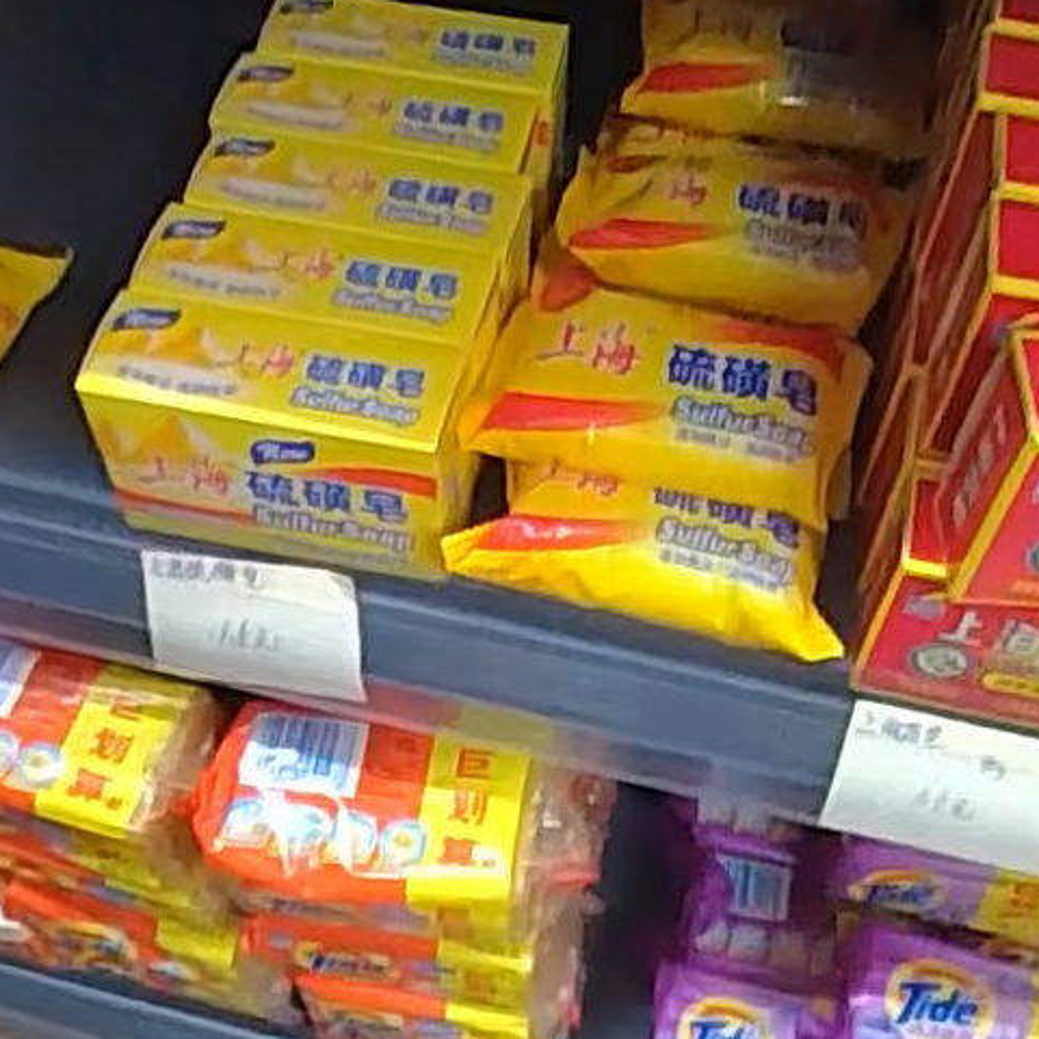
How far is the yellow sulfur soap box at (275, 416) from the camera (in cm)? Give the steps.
Edge pixels: (75, 396), (474, 474)
Actual size ≈ 11.8 cm
Size in pixels = √((474 − 75)² + (474 − 396)²) = 407 px
Focal length ≈ 1340 px
Distance = focal length × actual size / size in pixels = 1340 × 11.8 / 407 = 38.9 cm
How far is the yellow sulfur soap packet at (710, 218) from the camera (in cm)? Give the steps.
Edge pixels: (562, 194), (898, 258)
Actual size ≈ 10.7 cm
Size in pixels = √((898 − 562)² + (258 − 194)²) = 342 px
Distance = focal length × actual size / size in pixels = 1340 × 10.7 / 342 = 41.9 cm
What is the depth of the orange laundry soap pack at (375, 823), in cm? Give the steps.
Edge pixels: (191, 798), (602, 864)
Actual size ≈ 14.4 cm
Size in pixels = √((602 − 191)² + (864 − 798)²) = 416 px
Distance = focal length × actual size / size in pixels = 1340 × 14.4 / 416 = 46.4 cm
